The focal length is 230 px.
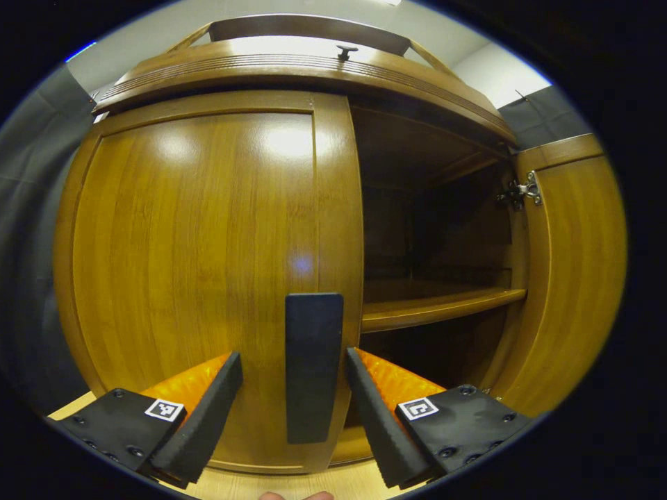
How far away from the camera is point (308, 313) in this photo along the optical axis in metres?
0.131

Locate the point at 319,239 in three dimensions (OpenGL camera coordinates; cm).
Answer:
(-1.0, 0.8, -15.2)

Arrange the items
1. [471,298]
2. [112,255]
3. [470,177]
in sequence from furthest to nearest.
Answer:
[470,177]
[471,298]
[112,255]

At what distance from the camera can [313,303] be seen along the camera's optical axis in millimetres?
133

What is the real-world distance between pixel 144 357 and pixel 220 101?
25.4 centimetres

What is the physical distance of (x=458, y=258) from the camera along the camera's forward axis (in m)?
0.388

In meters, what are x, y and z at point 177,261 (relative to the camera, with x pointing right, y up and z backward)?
(-0.105, -0.009, -0.124)

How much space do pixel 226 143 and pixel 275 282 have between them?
4.80 inches

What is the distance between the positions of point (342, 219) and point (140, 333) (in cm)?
18.6

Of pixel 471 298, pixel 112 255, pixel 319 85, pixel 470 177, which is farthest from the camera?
pixel 470 177

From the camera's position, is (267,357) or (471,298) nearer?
(267,357)

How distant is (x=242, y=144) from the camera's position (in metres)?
0.137

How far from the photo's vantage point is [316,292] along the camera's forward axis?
0.149 meters

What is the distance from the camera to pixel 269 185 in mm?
143

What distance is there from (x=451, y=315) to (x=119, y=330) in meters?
0.303

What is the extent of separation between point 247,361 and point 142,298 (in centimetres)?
9.6

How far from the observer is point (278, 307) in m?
0.142

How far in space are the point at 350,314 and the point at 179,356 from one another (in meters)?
0.136

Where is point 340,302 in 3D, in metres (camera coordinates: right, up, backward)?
(0.005, -0.038, -0.138)

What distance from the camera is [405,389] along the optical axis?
8.9 cm

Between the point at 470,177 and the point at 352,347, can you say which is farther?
the point at 470,177

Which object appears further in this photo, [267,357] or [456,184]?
[456,184]

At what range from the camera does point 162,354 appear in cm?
11.5
